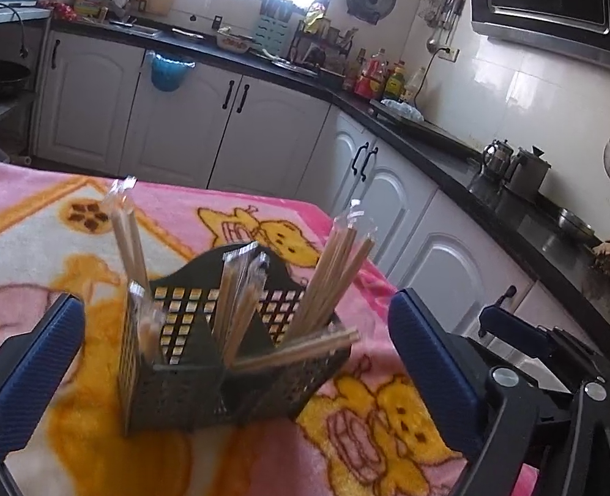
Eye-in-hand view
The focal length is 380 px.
[request] depth from camera for the surface at <490, 90>
Give it in feet. Answer in a sentence.
[reply] Along the camera's viewing axis, the surface at <490, 90> is 4.7 ft out.
[request] Checking: how far is the surface at <456, 38> from my camera right now? Give it in feet. Tell me briefly.
[reply] The surface at <456, 38> is at a depth of 5.3 ft.
[request] Does the camera see the surface at <65, 115> at a greater distance than the surface at <204, 179>?
[reply] no
[request] Which is more close to camera, the surface at <356, 233> or the surface at <23, 247>? Answer in a sentence.
[reply] Weighing the surface at <356, 233> against the surface at <23, 247> for camera distance, the nearer is the surface at <356, 233>.
[request] Camera-to-surface at <234, 480> range? Give it in feet. Answer in a sentence.
[reply] In this image, the depth of the surface at <234, 480> is roughly 0.9 ft.
[request] Give me the direct distance from the surface at <23, 247> to the surface at <490, 90>. Give it in feet. Answer in a sentence.
[reply] Measured in 3D, the distance from the surface at <23, 247> to the surface at <490, 90> is 5.7 ft.
[request] How far is it from the surface at <234, 480> over to the surface at <65, 115>? Give it in feet. Answer in a sentence.
[reply] The surface at <234, 480> and the surface at <65, 115> sit about 5.1 ft from each other.
